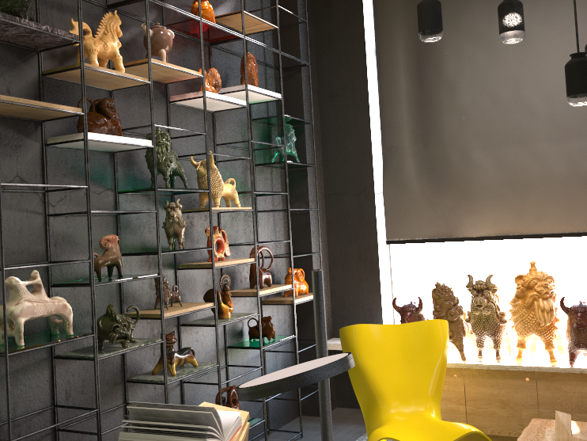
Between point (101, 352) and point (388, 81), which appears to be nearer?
point (101, 352)

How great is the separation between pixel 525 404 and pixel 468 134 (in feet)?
6.39

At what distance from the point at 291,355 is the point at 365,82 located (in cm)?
222

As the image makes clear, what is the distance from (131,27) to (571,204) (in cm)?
317

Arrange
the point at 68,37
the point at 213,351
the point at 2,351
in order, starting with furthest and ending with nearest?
the point at 213,351, the point at 68,37, the point at 2,351

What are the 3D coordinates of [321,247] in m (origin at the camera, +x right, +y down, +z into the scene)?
(0.23, 0.22, 5.64)

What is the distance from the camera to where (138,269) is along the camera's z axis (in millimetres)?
3890

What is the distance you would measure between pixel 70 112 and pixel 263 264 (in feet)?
6.94

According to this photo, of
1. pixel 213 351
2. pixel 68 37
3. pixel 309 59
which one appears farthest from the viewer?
pixel 309 59

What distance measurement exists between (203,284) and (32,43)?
1.87 metres

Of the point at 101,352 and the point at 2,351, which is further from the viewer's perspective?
the point at 101,352

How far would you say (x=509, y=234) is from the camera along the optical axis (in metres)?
5.09

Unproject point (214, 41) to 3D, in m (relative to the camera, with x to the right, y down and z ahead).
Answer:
(-0.53, -1.19, 4.63)

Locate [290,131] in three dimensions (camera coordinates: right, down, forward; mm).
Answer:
(-21, -679, 5293)

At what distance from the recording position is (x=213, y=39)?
4.57 metres

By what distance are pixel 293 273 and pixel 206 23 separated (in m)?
1.83

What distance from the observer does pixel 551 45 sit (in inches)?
194

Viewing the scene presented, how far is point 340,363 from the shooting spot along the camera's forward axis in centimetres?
104

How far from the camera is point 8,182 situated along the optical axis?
312 cm

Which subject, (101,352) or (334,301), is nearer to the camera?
(101,352)

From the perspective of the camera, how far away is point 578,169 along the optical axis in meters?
4.86

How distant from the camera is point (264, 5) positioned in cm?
538

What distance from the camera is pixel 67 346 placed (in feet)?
11.1
